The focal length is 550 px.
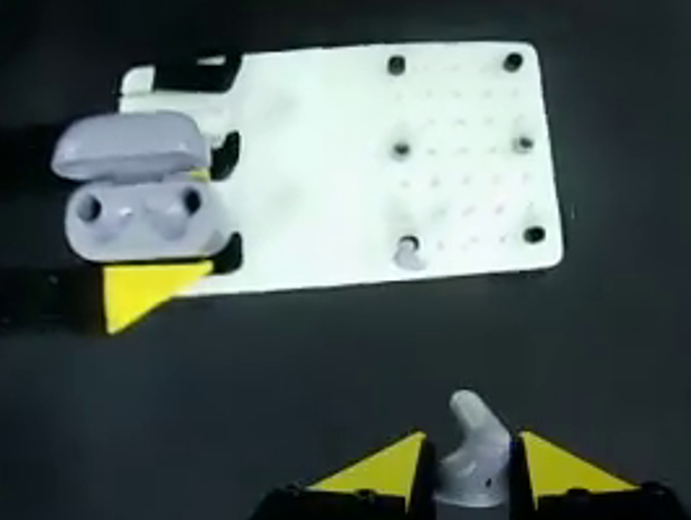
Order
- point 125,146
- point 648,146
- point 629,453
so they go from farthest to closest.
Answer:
1. point 648,146
2. point 629,453
3. point 125,146

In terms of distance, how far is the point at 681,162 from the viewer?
339 millimetres

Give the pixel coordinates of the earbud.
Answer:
[466,430]

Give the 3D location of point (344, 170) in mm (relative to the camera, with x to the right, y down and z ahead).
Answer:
(-2, -57, 349)

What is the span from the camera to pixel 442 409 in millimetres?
335

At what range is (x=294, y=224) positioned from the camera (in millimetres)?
348

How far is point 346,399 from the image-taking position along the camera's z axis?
1.115 feet

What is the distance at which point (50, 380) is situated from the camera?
0.355m

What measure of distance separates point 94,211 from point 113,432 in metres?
0.245

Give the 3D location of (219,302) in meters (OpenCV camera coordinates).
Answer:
(-0.083, 0.027, 0.352)

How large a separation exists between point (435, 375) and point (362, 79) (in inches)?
7.84

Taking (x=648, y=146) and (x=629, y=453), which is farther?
(x=648, y=146)

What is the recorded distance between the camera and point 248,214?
35.1cm

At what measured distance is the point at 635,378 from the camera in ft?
1.070

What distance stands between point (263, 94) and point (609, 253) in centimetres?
25.7

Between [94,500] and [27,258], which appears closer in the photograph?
[94,500]

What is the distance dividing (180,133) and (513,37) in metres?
0.297

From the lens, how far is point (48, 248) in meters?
0.365
